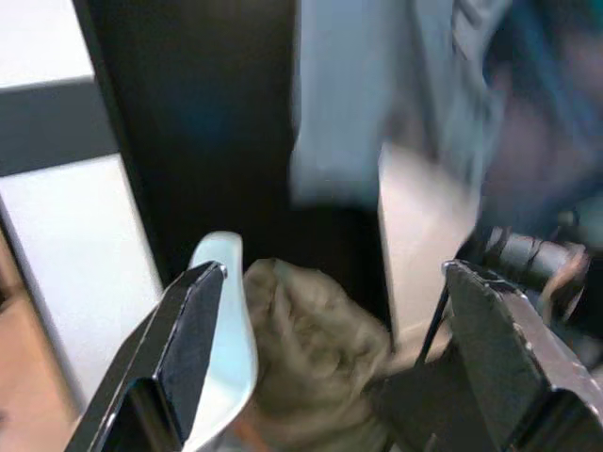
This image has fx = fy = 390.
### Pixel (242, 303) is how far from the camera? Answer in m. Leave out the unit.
0.907

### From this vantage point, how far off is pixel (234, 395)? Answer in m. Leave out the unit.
0.882

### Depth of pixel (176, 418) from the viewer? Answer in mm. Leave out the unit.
77

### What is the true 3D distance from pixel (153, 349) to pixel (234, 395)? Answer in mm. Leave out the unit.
897

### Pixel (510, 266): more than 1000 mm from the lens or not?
no

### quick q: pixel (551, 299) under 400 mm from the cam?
no

